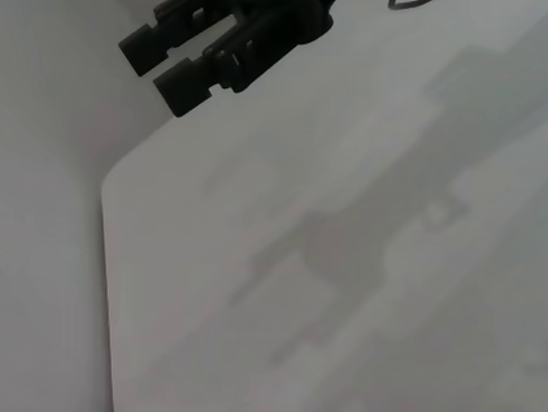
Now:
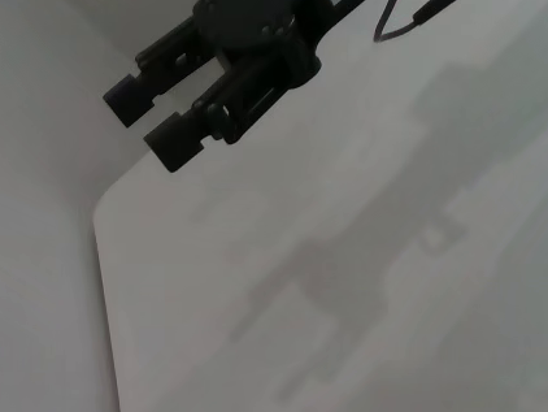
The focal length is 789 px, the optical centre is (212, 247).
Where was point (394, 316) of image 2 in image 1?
[390, 290]
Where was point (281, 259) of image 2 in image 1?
[283, 231]
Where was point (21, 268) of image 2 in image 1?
[27, 227]
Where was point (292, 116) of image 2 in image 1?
[305, 94]
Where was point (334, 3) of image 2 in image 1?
out of view
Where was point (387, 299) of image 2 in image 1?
[385, 274]
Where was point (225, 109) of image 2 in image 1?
[234, 58]
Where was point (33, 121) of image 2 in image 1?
[48, 87]
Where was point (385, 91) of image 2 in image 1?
[398, 73]
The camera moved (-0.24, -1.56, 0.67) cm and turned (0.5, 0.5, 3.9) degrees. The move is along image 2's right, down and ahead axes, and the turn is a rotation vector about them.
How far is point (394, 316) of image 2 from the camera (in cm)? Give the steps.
Same point in image 1: (390, 290)
Lens distortion: small
Corrected for the turn = (390, 290) rotated by (-0.5, -0.5, -3.9) degrees = (386, 285)
Shift in y = 285 - 316 = -31 px
Pixels from centre = 285 - 247 = 38 px
Depth = (focal length * move down - pixels from centre * move ahead) / shift = (789 * (-1.56) - 38 * 0.67) / (-31) = (-1230.84 - 25.46) / (-31) = -1256.3 / (-31) = 40.5 cm
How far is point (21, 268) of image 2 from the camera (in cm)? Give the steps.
Same point in image 1: (27, 227)
Lens distortion: small
Corrected for the turn = (27, 227) rotated by (-0.5, -0.5, -3.9) degrees = (19, 247)
Shift in y = 247 - 268 = -21 px
Pixels from centre = 247 - 247 = 0 px
Depth = (focal length * move down - pixels from centre * move ahead) / shift = (789 * (-1.56) - 0 * 0.67) / (-21) = (-1230.84 - 0) / (-21) = -1230.84 / (-21) = 58.6 cm
